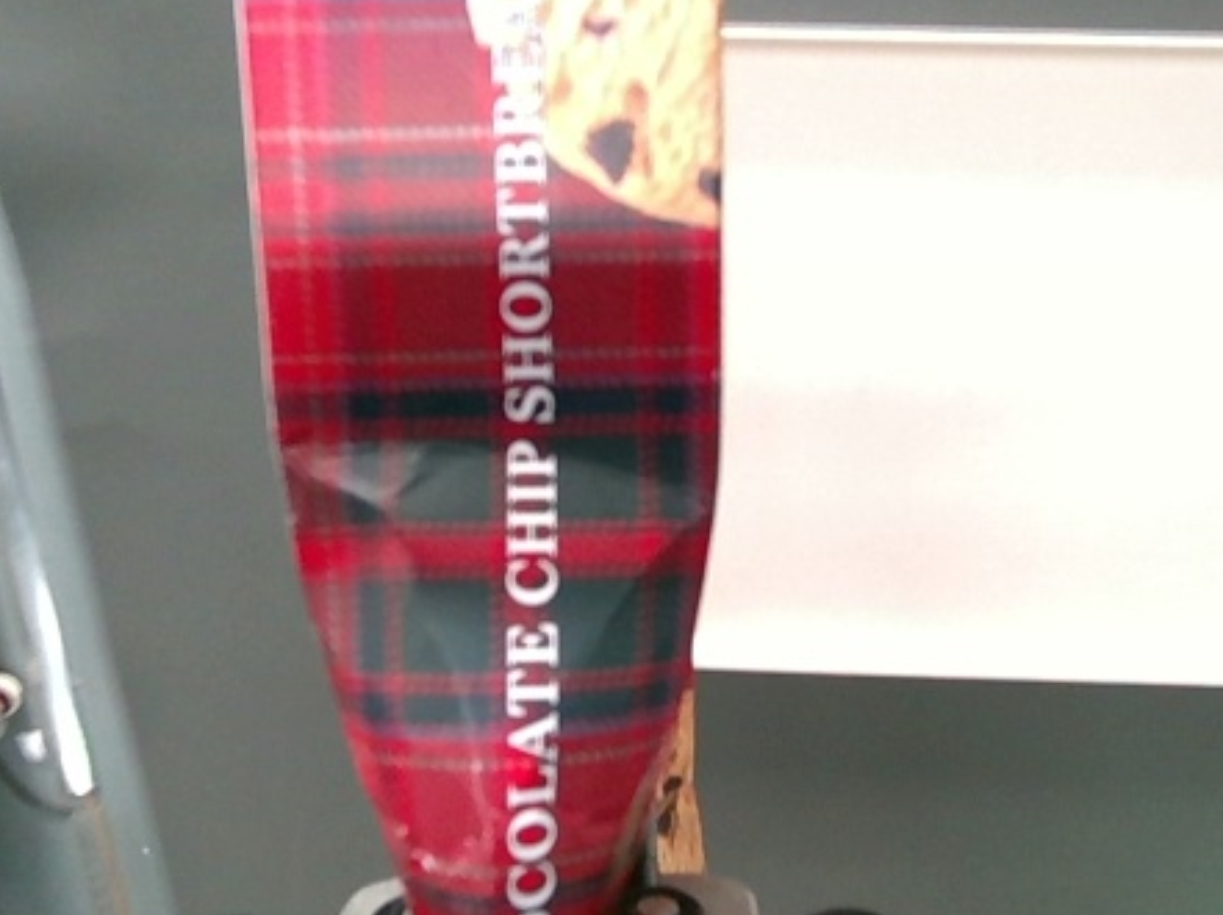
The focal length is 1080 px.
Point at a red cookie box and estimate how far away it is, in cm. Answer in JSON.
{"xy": [503, 458], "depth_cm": 8.2}
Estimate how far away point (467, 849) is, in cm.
8.5
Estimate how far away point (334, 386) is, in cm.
8.1
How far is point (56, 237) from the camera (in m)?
0.45
